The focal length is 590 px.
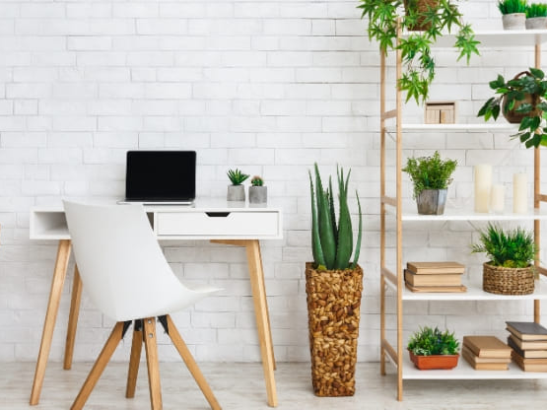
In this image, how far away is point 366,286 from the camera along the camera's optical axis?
9.58 feet

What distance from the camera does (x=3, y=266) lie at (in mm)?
2845

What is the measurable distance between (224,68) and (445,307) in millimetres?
1596

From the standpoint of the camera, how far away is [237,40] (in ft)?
9.37

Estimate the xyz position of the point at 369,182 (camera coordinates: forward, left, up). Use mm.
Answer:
(2902, -467, 109)

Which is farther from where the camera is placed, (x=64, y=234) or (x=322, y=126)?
(x=322, y=126)

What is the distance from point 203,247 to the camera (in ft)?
9.46

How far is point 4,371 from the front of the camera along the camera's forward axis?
2.69 m

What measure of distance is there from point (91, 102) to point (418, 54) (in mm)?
1575

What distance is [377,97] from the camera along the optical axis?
289cm

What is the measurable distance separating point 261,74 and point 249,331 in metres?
1.26

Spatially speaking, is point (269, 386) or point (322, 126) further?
point (322, 126)

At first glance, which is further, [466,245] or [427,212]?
[466,245]

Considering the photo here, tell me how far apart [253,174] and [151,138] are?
0.53m

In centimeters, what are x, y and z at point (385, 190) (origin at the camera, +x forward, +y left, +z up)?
(291, -55, 7)

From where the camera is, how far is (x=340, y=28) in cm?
287

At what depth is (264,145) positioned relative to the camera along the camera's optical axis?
288 cm

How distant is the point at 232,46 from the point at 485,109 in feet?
3.95

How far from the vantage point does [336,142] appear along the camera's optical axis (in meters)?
2.89

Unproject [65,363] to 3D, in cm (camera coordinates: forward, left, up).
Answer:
(271, 98, -74)

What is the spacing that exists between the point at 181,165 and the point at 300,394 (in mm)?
1129
